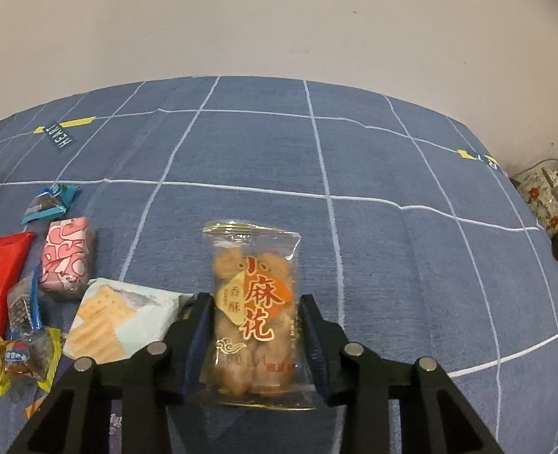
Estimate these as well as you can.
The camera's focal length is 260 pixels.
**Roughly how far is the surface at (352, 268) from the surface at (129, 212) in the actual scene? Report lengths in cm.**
about 15.5 centimetres

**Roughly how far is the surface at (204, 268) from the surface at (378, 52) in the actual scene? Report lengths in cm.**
about 37.6 centimetres

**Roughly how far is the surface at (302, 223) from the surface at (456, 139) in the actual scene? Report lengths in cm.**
about 30.7 centimetres

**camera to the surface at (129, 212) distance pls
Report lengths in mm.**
about 159 millimetres

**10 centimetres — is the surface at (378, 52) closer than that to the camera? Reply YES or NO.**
NO

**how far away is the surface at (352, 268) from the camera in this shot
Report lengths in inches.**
about 5.8 inches

